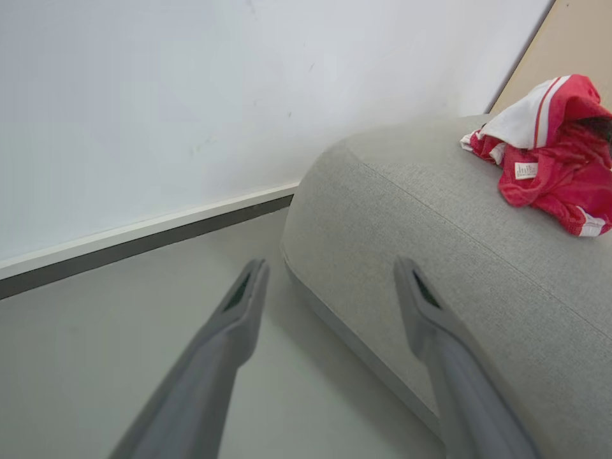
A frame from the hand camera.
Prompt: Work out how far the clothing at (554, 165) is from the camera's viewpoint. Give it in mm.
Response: About 349 mm.

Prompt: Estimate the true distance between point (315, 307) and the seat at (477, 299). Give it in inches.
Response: About 10.4 in.

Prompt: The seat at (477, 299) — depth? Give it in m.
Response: About 0.315 m.

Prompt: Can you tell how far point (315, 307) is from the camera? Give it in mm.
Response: About 512 mm.

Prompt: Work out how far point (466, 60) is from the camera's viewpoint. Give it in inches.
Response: About 39.8 in.

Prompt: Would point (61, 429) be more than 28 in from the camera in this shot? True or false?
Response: False.

